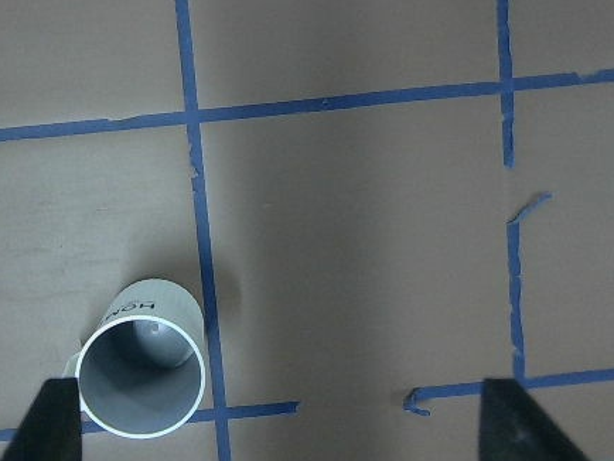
the cup seen at (x=137, y=368) forward offset from the gripper tips along the tool axis	13.3 inches
the cup seen at (x=137, y=368) side-to-side offset relative to the gripper	3.3 inches to the left
